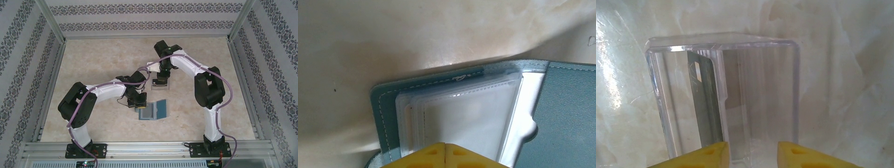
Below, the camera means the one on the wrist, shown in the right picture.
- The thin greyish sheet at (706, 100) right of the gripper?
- no
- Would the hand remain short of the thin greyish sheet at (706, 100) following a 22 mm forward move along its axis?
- yes
